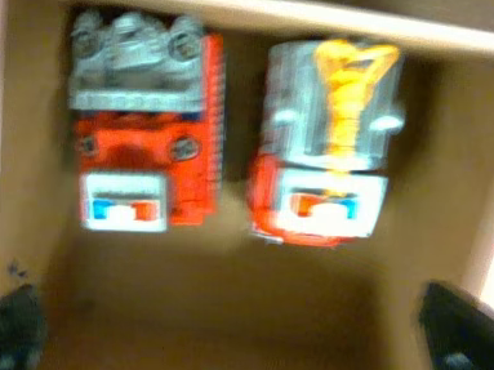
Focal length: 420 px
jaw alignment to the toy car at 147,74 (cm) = 3.0 left, 2.9 up
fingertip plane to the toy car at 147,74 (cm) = 10.0
